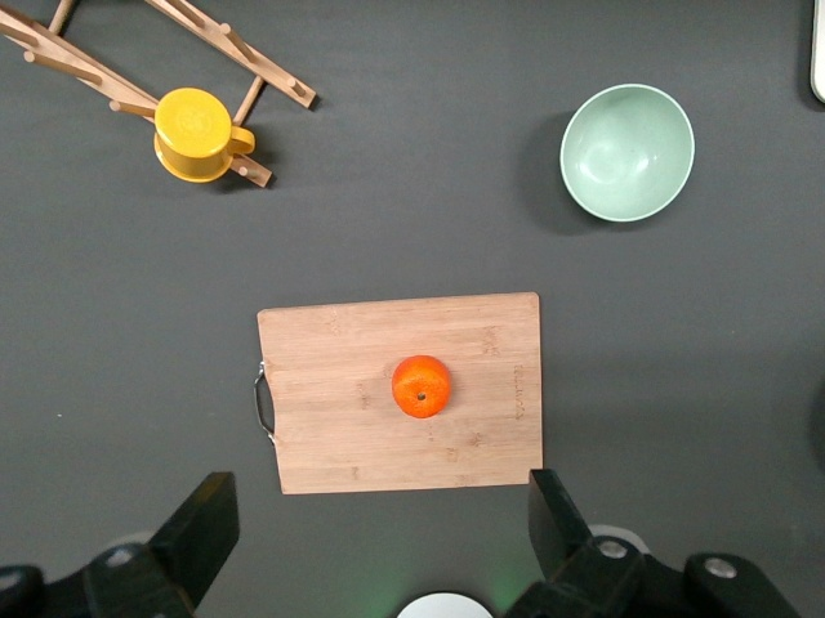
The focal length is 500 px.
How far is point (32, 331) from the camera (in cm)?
61.7
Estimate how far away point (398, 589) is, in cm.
66.6
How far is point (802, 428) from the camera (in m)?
0.606
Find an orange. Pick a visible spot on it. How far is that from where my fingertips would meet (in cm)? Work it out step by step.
Where the fingertips would meet: pixel (385, 503), depth ≈ 16.4 cm
Orange: pixel (420, 385), depth ≈ 54.6 cm
Forward = object depth - fingertip depth = 54.6 - 16.4 = 38.2 cm
Right of the fingertips ≈ 1.5 cm
Down from the fingertips ≈ 1.5 cm
Distance = √(forward² + right² + down²) = √(38.2² + 1.5² + 1.5²) = 38.3 cm
